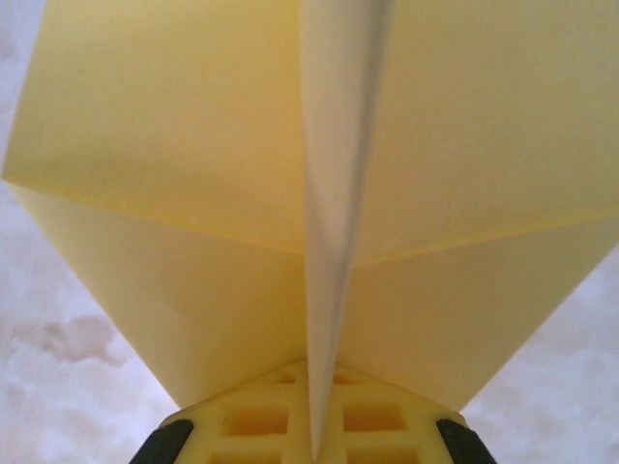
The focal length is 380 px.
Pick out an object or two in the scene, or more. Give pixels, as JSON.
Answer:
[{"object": "plane", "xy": [193, 145]}]

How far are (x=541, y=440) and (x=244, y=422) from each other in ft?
0.56

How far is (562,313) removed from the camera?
0.540ft

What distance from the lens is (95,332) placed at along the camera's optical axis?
0.20m

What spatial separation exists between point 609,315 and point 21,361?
29.2cm

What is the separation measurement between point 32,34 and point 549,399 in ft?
0.95

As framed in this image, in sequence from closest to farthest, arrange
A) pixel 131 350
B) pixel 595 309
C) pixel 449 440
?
1. pixel 449 440
2. pixel 595 309
3. pixel 131 350

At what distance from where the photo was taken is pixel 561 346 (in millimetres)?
167

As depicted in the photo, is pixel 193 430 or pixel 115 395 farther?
pixel 115 395

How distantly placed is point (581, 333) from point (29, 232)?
26.6 centimetres

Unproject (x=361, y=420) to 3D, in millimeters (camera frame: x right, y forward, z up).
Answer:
(10, 72, -35)

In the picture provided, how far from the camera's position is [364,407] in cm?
7.1

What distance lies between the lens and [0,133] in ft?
0.59

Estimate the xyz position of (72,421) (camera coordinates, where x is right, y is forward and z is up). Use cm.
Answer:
(-13.2, 20.9, -10.4)

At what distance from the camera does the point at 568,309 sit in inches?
6.45

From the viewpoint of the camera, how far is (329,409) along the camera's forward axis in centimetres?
6.7

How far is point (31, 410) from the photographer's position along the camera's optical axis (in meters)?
0.21

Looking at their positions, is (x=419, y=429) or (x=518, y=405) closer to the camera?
(x=419, y=429)
